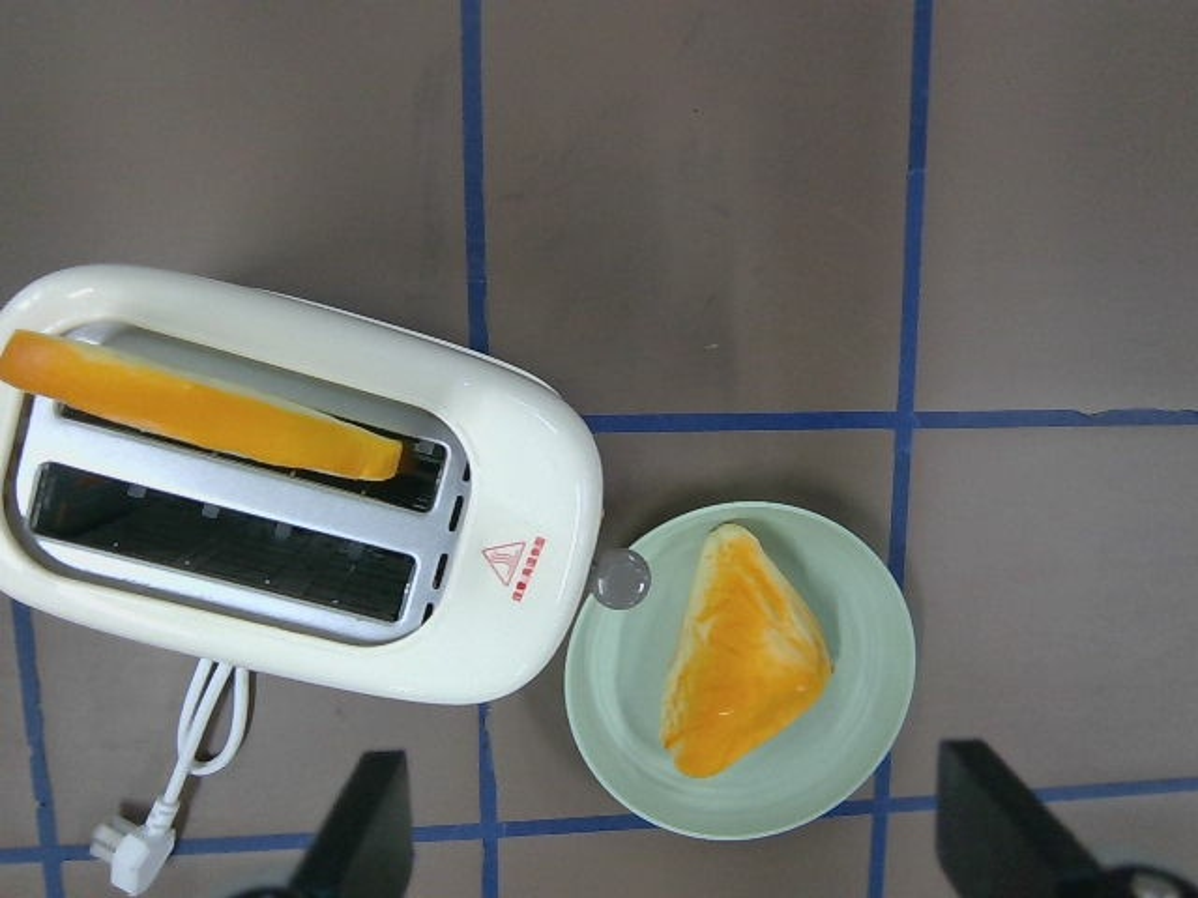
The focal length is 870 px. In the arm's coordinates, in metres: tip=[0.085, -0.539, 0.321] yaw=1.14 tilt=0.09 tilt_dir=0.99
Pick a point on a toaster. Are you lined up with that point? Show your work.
Toaster: at (300, 485)
Where the gripper would land: (596, 559)
Gap right in the image ~ -0.105 m
Gap up in the image ~ 0.032 m
Image right, in the arm's axes = (cos(yaw), sin(yaw)) = (cos(1.14), sin(1.14)) = (0.418, 0.909)
Image up, in the arm's axes = (-sin(yaw), cos(yaw)) = (-0.909, 0.418)
Move = gap right * image right + gap up * image up = -0.105 * (0.418, 0.909) + 0.032 * (-0.909, 0.418) = (-0.073, -0.082) m
New position = tip + move = (0.085, -0.539) + (-0.073, -0.082) = (0.012, -0.621) m
Distance to move = sqrt((-0.073)**2 + (-0.082)**2) = 0.110 m
Lined up (within 0.02 m)? 0.110 >= 0.02, so no
